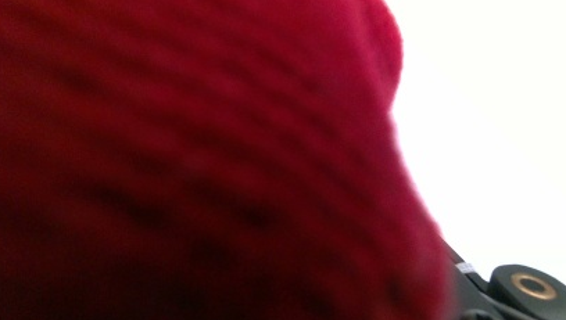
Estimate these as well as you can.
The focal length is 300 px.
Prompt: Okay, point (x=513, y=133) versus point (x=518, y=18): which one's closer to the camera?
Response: point (x=513, y=133)

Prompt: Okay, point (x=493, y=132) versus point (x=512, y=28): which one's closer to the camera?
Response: point (x=493, y=132)

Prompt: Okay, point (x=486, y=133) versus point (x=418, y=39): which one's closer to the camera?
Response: point (x=486, y=133)

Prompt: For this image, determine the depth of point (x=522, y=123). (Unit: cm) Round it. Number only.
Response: 29

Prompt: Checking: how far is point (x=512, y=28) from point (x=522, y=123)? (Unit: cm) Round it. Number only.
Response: 17

